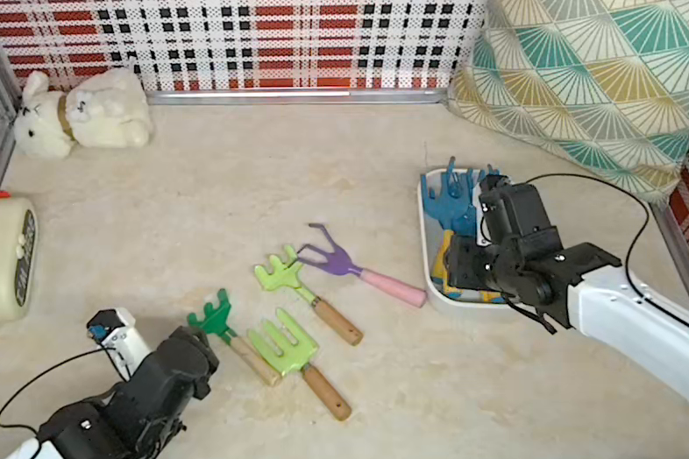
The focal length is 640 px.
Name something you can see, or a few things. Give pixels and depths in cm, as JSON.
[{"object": "teal yellow patterned pillow", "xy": [598, 57], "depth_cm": 93.6}, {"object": "white plush bunny toy", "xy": [110, 108], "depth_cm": 106.7}]
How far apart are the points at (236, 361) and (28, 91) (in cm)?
60.6
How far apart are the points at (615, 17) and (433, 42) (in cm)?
36.8
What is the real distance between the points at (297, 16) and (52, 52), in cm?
46.9
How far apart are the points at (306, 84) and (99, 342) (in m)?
0.713
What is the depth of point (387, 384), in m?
0.891
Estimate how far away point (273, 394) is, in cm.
87.8
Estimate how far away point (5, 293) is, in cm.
88.8
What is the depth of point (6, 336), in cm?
92.8
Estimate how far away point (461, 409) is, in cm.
86.8
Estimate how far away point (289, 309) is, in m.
0.956
